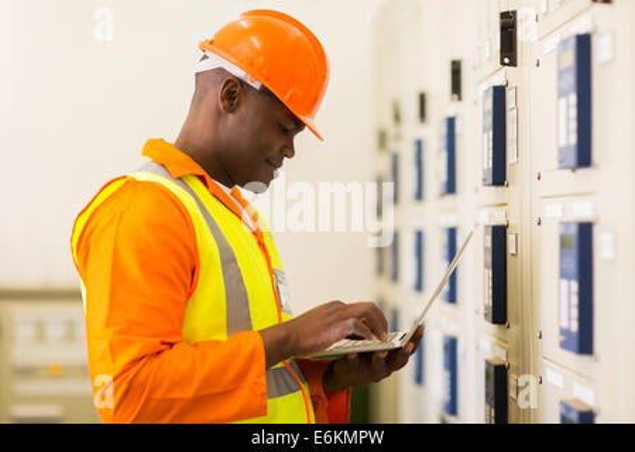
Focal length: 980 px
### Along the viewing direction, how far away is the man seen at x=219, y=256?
186.0 centimetres

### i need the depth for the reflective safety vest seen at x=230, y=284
187.0 centimetres

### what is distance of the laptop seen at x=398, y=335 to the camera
212.8 centimetres

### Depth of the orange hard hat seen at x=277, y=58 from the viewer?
194.9 centimetres

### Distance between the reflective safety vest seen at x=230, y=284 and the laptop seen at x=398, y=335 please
44.6 centimetres

